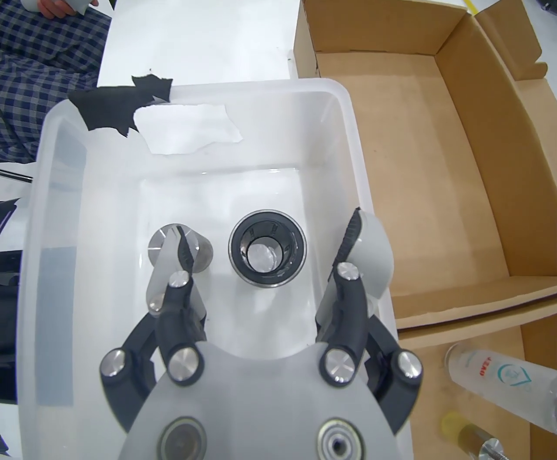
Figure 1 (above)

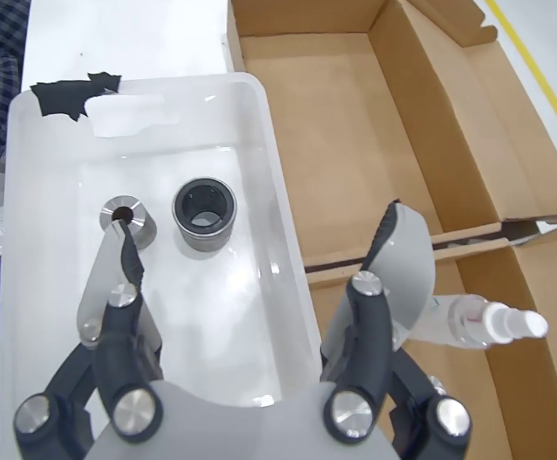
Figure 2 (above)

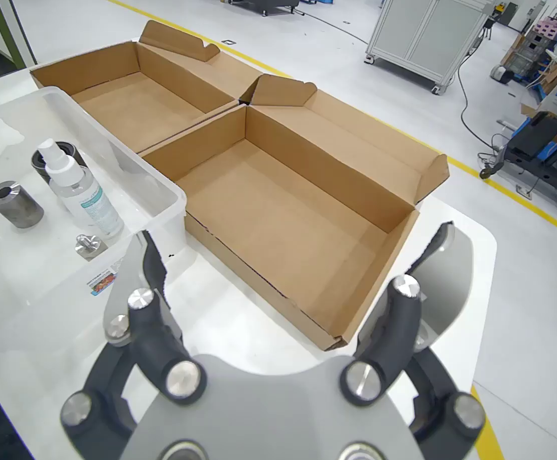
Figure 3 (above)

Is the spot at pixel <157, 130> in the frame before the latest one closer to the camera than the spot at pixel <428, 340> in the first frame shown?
Nope
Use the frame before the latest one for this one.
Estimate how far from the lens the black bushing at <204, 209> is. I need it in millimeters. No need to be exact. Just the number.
263
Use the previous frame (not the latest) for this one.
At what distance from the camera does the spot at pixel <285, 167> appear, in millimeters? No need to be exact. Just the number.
328
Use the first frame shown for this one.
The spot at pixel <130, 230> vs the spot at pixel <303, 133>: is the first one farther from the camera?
Yep
